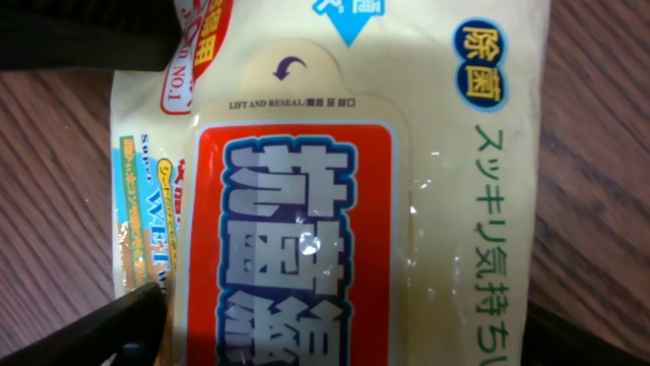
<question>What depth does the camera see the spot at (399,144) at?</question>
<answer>around 0.068 m</answer>
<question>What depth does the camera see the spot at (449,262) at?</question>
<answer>around 0.067 m</answer>
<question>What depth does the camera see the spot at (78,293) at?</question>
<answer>around 0.112 m</answer>
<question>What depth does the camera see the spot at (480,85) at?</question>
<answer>around 0.070 m</answer>
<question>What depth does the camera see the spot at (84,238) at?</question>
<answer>around 0.111 m</answer>
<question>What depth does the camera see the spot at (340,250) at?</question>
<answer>around 0.067 m</answer>
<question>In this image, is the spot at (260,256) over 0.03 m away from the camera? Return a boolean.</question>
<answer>true</answer>
